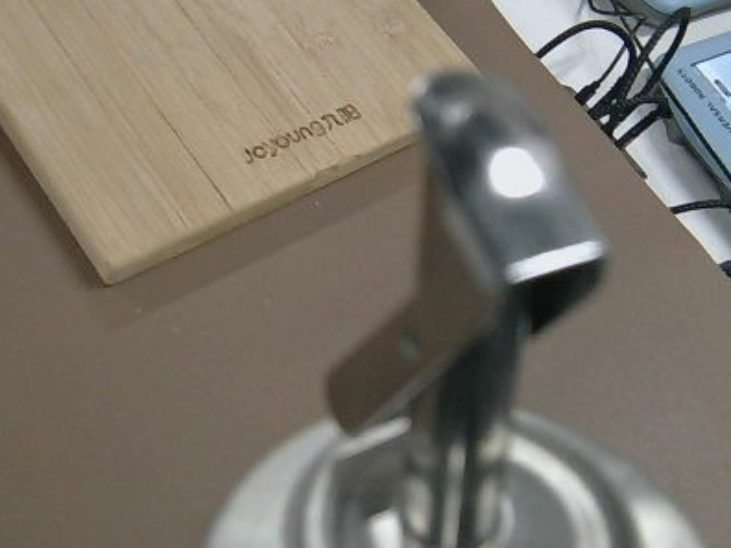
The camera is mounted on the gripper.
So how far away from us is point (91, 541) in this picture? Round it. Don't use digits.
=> Thirty-two centimetres
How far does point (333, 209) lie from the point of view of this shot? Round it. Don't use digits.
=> Forty-three centimetres
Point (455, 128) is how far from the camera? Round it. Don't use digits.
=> Twelve centimetres
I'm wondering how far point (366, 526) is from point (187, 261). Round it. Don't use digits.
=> Twenty-five centimetres
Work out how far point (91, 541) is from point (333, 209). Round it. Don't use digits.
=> Nineteen centimetres
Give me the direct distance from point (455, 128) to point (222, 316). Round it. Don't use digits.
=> Twenty-eight centimetres
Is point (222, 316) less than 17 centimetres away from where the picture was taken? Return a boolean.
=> False
